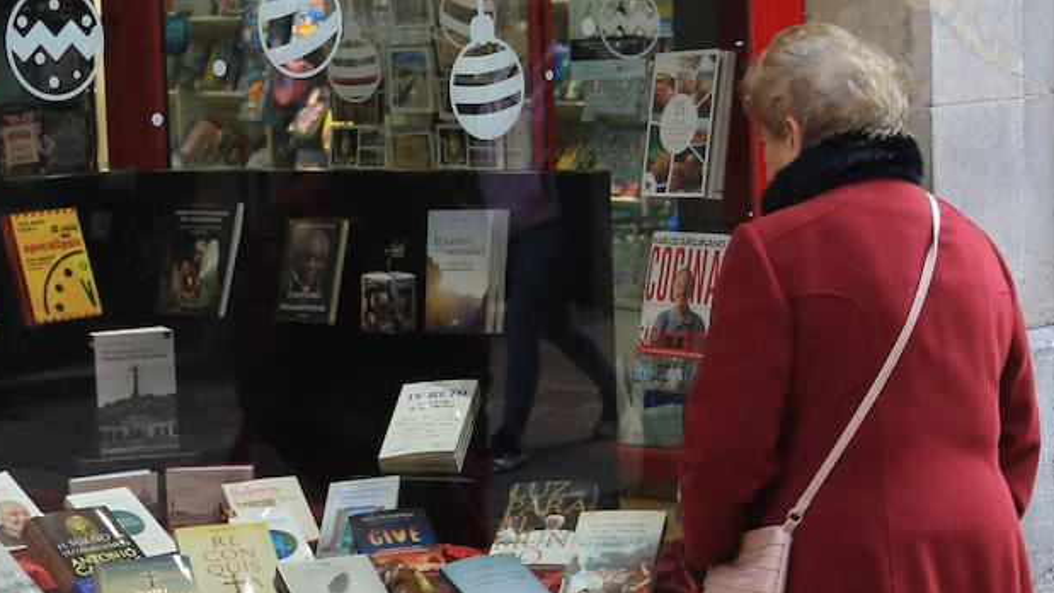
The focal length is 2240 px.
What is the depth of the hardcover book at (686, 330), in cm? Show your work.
Edge pixels: (691, 232), (663, 404)
True size: about 37.5 cm
Size in the image = sqrt((691 - 663)^2 + (404 - 232)^2) = 174 px
Distance = focal length * true size / size in the image = 2240 * 37.5 / 174 = 482.8 cm
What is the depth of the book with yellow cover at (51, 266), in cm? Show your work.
Edge pixels: (38, 210), (64, 321)
True size: about 23.2 cm
Size in the image = sqrt((64 - 38)^2 + (321 - 210)^2) = 114 px
Distance = focal length * true size / size in the image = 2240 * 23.2 / 114 = 455.9 cm
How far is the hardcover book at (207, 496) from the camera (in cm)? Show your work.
Edge pixels: (163, 480), (254, 475)
True size: about 18.5 cm
Size in the image = sqrt((254 - 163)^2 + (480 - 475)^2) = 91 px
Distance = focal length * true size / size in the image = 2240 * 18.5 / 91 = 455.4 cm
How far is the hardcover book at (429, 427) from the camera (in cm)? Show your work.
Edge pixels: (387, 429), (474, 429)
True size: about 18.8 cm
Size in the image = 474 - 387 = 87 px
Distance = focal length * true size / size in the image = 2240 * 18.8 / 87 = 484.0 cm
